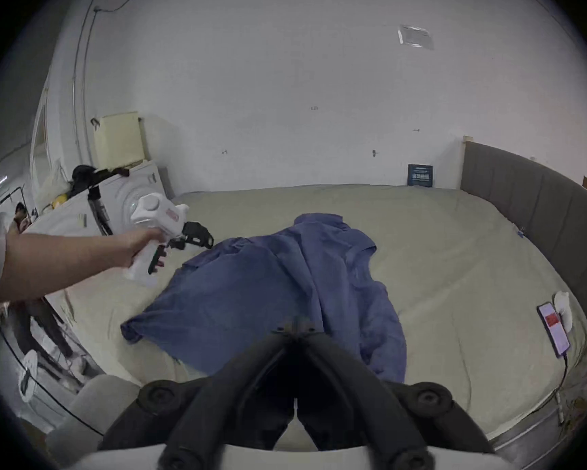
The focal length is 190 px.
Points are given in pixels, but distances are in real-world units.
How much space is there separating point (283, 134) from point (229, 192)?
511mm

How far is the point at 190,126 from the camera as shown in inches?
45.49

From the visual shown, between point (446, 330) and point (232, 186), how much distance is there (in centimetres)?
140.5

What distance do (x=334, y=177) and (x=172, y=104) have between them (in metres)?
1.366

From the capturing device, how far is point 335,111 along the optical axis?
947 millimetres

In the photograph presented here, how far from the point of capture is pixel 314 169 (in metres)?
1.146

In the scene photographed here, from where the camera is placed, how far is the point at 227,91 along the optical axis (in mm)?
989

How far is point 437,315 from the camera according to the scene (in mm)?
292

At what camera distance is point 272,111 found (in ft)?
3.335

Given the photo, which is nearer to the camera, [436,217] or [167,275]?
[167,275]

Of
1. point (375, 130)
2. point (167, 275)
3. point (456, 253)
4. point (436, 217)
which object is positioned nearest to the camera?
point (456, 253)

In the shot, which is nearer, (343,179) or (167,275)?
(167,275)

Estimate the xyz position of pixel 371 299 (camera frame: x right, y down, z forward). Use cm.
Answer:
(15.0, 12.4, 33.8)

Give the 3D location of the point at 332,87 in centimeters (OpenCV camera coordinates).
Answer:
(21.3, -83.6, 87.7)

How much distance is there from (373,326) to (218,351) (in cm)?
27.0

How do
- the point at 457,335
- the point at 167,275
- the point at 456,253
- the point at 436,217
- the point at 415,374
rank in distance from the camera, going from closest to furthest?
the point at 415,374, the point at 457,335, the point at 456,253, the point at 167,275, the point at 436,217

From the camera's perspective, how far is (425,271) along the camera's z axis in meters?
0.396

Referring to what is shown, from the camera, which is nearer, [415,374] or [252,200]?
[415,374]

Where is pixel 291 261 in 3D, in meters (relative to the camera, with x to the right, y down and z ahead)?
(-0.005, 0.058, 0.431)

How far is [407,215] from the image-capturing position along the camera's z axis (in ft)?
2.139

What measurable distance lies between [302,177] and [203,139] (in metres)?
0.778

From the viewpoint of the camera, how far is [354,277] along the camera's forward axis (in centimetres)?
39.7

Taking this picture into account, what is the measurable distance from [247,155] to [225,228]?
2.262 feet
